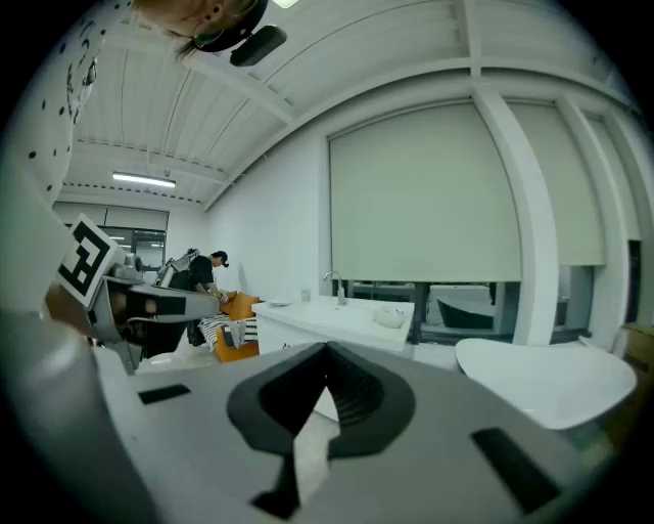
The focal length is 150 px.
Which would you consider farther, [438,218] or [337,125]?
[337,125]

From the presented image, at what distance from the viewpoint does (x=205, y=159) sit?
84.53 inches

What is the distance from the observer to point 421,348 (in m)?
0.950

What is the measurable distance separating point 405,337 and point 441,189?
103.4 centimetres

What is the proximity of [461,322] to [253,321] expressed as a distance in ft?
6.561

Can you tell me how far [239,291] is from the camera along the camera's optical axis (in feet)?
7.461

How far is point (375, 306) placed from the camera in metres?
0.987

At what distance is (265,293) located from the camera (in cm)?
181.0

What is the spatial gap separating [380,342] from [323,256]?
94.2 cm

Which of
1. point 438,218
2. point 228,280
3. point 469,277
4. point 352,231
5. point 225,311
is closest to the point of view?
point 469,277

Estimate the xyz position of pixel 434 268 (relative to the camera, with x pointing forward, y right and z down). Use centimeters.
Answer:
(94.8, 75.1, 6.6)

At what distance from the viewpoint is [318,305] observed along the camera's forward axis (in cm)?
119.6

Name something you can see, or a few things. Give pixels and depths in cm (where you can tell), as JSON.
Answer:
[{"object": "sink counter", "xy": [328, 315], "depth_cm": 93.6}, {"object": "orange seat", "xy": [237, 351], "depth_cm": 116.7}, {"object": "person", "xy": [209, 269]}]

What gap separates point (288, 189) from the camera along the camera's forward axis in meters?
1.635

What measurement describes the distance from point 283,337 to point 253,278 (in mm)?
1341

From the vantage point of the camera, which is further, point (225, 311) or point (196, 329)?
point (225, 311)

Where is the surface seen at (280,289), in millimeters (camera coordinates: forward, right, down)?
(1628, -512, 327)

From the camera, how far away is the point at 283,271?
1610 millimetres
